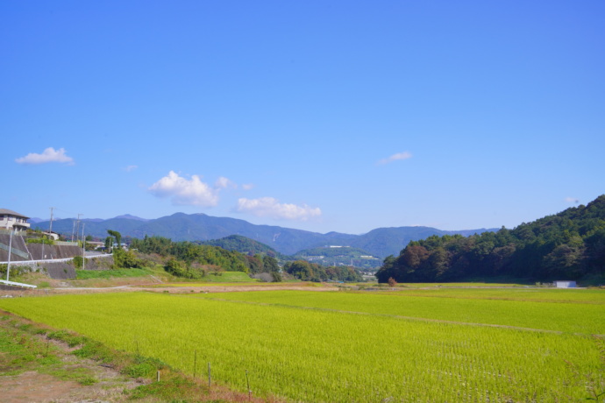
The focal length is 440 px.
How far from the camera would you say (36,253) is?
57.2 m

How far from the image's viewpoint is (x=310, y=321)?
2266cm

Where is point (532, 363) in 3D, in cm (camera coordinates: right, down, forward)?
(685, 481, 1295)

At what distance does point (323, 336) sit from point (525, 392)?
8.80m

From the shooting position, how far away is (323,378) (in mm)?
11219

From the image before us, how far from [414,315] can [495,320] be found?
457 cm

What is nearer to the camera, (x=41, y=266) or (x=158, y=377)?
(x=158, y=377)

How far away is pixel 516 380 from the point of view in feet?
36.7

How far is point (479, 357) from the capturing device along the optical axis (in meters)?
13.9

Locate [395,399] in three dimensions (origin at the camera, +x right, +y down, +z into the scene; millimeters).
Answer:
(2031, 4360, 9562)

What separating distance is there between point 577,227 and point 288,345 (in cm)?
8116

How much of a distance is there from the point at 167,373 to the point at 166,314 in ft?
49.8

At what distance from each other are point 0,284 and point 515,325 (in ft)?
146

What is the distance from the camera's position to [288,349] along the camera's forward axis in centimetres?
1507

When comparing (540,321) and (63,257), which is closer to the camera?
(540,321)

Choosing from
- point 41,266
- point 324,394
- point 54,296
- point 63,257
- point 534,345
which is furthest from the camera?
point 63,257

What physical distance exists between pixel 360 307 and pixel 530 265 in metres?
55.9

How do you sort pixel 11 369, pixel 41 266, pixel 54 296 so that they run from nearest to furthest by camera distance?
pixel 11 369
pixel 54 296
pixel 41 266

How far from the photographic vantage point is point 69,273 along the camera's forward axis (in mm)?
55625

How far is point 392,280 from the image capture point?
7144 cm

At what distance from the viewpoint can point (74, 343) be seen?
15836 mm

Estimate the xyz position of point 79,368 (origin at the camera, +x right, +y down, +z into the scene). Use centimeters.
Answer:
(-656, 491, 1280)

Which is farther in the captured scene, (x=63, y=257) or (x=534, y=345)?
(x=63, y=257)
